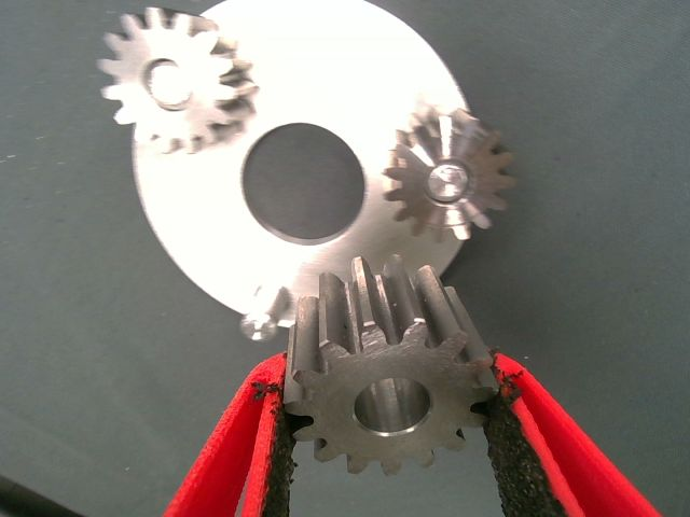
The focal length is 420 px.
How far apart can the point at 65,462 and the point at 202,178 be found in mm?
226

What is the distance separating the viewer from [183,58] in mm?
120

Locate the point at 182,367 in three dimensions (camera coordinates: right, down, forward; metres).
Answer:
(-0.088, 0.054, 0.221)

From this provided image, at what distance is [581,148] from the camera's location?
156 millimetres

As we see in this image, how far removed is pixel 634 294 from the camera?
0.599ft

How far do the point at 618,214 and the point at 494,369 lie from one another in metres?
0.125

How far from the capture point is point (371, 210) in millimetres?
166

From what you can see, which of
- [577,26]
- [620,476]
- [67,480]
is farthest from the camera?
[67,480]

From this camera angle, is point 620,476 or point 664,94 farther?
point 664,94

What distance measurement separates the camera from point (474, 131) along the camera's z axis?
12.4 cm

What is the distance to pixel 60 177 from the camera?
0.577ft

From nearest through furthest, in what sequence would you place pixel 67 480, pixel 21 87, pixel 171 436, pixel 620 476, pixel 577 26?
pixel 620 476 < pixel 577 26 < pixel 21 87 < pixel 171 436 < pixel 67 480

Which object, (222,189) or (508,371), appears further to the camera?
(222,189)

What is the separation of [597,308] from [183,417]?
224 millimetres

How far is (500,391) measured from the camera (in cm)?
7.8

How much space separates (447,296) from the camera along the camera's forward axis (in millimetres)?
87

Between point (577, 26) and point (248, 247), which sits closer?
point (577, 26)

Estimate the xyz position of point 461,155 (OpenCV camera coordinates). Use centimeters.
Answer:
(3.5, -3.4, 12.7)

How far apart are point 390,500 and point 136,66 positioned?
26.4 cm

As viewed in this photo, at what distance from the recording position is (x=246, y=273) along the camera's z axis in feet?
0.602

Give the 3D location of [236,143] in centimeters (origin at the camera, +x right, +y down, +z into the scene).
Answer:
(-4.2, -4.6, 15.8)

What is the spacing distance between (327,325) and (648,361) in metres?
0.195

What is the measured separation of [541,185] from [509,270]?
0.039m
